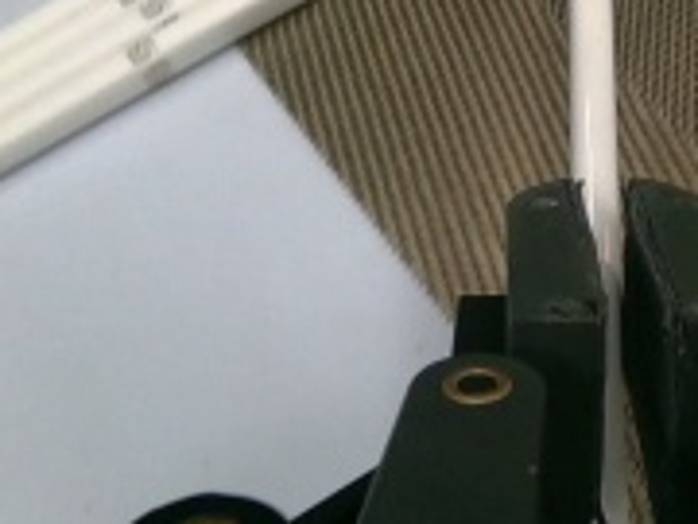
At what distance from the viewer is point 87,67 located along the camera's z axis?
0.164 metres

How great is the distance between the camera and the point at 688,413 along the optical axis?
70 millimetres

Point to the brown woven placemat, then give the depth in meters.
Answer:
(451, 29), 0.155 meters

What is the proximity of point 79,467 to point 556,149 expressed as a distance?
0.088 meters

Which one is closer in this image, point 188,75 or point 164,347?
point 164,347

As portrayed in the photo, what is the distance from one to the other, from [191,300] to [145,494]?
30mm

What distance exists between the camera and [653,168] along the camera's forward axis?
0.132 meters

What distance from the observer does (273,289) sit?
0.141 m

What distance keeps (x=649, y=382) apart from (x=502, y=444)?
2.3 cm

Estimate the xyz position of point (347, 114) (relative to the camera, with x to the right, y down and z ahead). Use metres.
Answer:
(0.000, -0.026, 0.153)

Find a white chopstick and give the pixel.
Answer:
(591, 29)

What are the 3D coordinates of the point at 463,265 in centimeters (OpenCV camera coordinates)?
(1.8, 0.1, 13.4)

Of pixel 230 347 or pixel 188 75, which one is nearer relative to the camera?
pixel 230 347

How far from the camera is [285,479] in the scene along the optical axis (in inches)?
5.01

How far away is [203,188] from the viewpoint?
0.504 feet

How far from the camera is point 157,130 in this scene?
0.162 m

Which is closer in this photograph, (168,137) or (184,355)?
(184,355)

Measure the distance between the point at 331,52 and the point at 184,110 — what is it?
0.029 meters

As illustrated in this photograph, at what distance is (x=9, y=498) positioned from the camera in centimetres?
13.8
